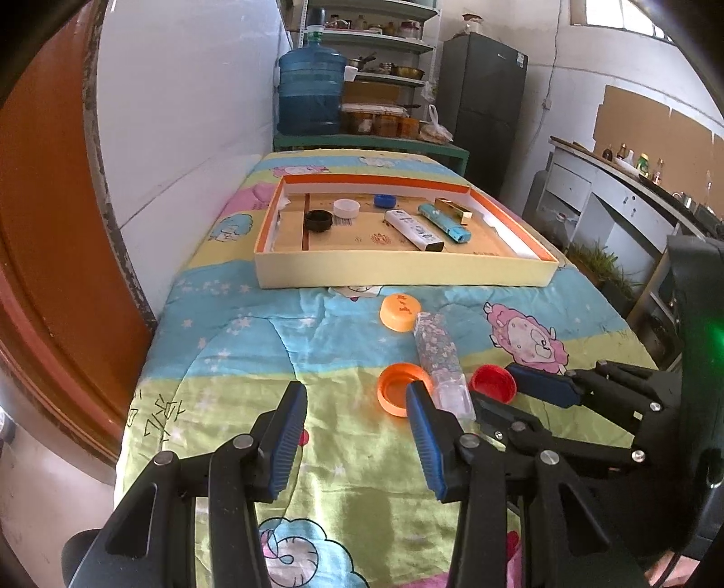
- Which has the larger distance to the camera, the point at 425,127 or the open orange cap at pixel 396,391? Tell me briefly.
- My answer is the point at 425,127.
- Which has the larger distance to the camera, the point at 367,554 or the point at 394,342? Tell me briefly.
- My answer is the point at 394,342.
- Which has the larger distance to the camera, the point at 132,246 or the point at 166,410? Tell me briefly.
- My answer is the point at 132,246.
